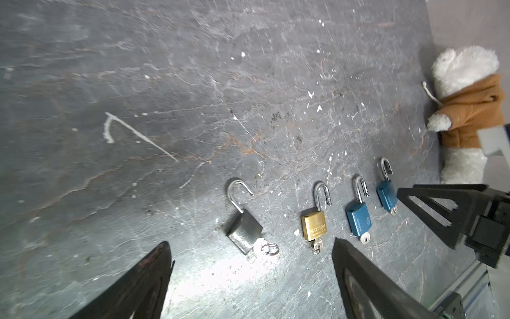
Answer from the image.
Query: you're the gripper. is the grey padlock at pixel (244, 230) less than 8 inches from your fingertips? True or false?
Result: True
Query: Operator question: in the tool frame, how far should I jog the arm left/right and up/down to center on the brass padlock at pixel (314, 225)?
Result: Right 3.1 inches, down 3.7 inches
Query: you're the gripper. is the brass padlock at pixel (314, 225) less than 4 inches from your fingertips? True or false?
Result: False
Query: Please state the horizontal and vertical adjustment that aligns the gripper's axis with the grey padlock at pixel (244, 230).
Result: Left 0.3 inches, down 2.5 inches
